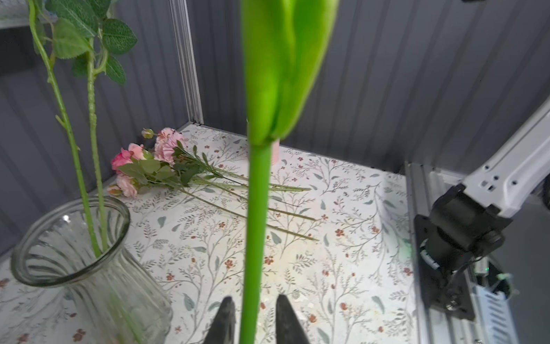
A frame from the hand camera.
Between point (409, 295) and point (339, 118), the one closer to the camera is point (409, 295).
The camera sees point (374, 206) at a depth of 571 millimetres.
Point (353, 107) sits 687 millimetres from the camera.
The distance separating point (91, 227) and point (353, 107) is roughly 656 millimetres.
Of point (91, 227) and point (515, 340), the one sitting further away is point (515, 340).
